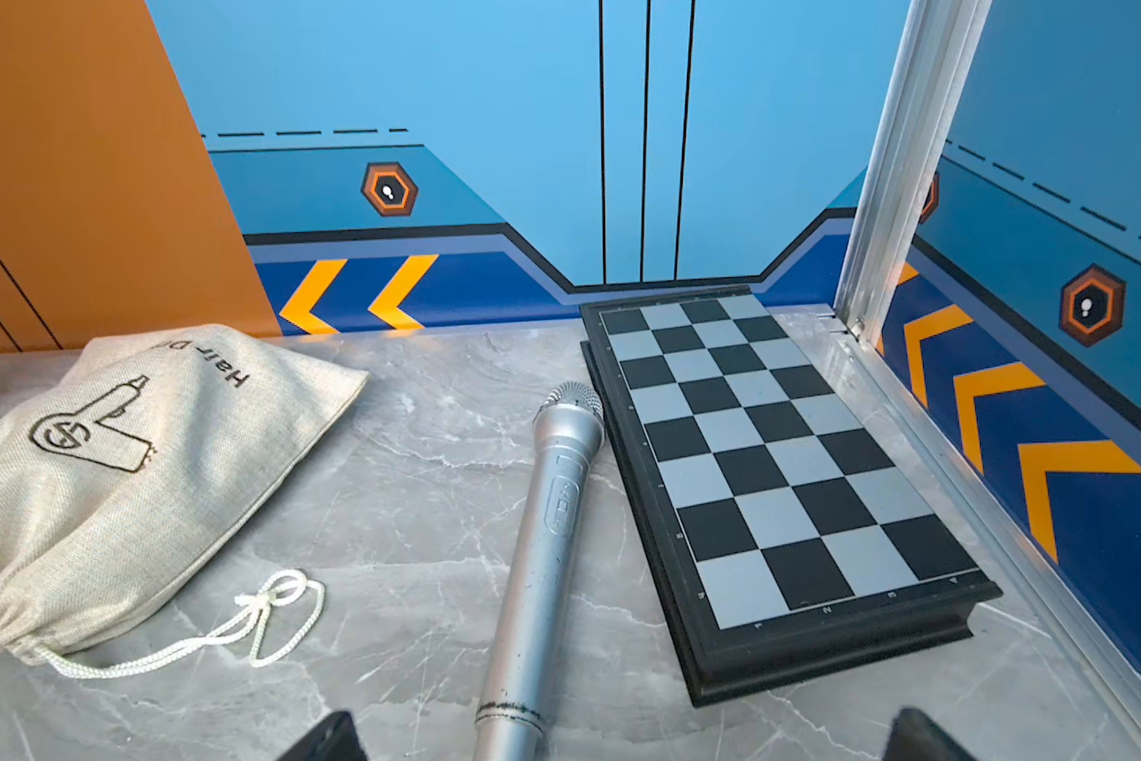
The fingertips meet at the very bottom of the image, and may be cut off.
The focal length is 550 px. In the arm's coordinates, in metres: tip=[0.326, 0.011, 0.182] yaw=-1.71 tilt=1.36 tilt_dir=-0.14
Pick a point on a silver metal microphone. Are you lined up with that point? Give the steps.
Silver metal microphone: pixel (511, 726)
Going straight down, the gripper lands: below the picture
Error right in the picture ≈ -0.050 m
Error up in the picture ≈ 0.066 m
Picture right, in the arm's axes = (cos(yaw), sin(yaw)) = (cos(-1.71), sin(-1.71)) = (-0.139, -0.990)
Picture up, in the arm's axes = (-sin(yaw), cos(yaw)) = (0.990, -0.139)
Move = error right * picture right + error up * picture up = -0.050 * (-0.139, -0.990) + 0.066 * (0.990, -0.139) = (0.072, 0.040) m
Target = tip + move = (0.326, 0.011) + (0.072, 0.040) = (0.398, 0.051) m
Distance to move = sqrt(0.072^2 + 0.040^2) = 0.082 m
Lined up (within 0.02 m)? 0.082 >= 0.02, so no
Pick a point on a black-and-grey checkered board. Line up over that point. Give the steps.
Black-and-grey checkered board: pixel (811, 525)
Going straight down, the gripper lands: below the picture
Error right in the picture ≈ 0.101 m
Error up in the picture ≈ 0.162 m
Picture right, in the arm's axes = (cos(yaw), sin(yaw)) = (cos(-1.71), sin(-1.71)) = (-0.139, -0.990)
Picture up, in the arm's axes = (-sin(yaw), cos(yaw)) = (0.990, -0.139)
Move = error right * picture right + error up * picture up = 0.101 * (-0.139, -0.990) + 0.162 * (0.990, -0.139) = (0.146, -0.123) m
Target = tip + move = (0.326, 0.011) + (0.146, -0.123) = (0.472, -0.112) m
Distance to move = sqrt(0.146^2 + (-0.123)^2) = 0.191 m
Lined up before moving (within 0.02 m)? 0.191 >= 0.02, so no
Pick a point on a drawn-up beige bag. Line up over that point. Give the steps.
Drawn-up beige bag: pixel (103, 490)
Going straight down, the gripper lands: below the picture
Error right in the picture ≈ -0.277 m
Error up in the picture ≈ 0.160 m
Picture right, in the arm's axes = (cos(yaw), sin(yaw)) = (cos(-1.71), sin(-1.71)) = (-0.139, -0.990)
Picture up, in the arm's axes = (-sin(yaw), cos(yaw)) = (0.990, -0.139)
Move = error right * picture right + error up * picture up = -0.277 * (-0.139, -0.990) + 0.160 * (0.990, -0.139) = (0.197, 0.252) m
Target = tip + move = (0.326, 0.011) + (0.197, 0.252) = (0.523, 0.263) m
Distance to move = sqrt(0.197^2 + 0.252^2) = 0.320 m
Lined up before moving (within 0.02 m)? 0.320 >= 0.02, so no
